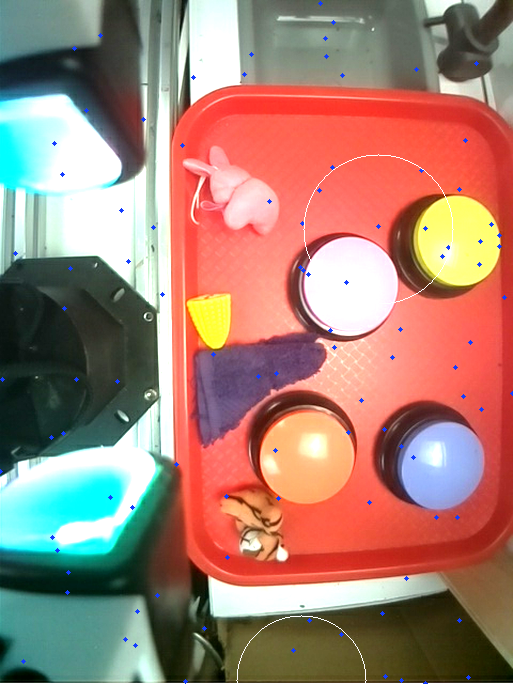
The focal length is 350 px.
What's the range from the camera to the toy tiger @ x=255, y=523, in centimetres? 27
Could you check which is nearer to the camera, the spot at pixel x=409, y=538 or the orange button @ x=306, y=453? orange button @ x=306, y=453
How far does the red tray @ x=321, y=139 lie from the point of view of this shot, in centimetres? 29
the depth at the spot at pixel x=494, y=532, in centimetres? 29
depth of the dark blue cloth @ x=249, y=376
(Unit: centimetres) 28
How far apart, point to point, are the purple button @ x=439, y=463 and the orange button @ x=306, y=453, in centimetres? 11
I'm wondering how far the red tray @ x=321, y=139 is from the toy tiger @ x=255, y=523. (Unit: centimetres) 32
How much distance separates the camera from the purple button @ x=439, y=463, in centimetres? 26
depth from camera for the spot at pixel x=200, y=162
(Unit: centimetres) 27
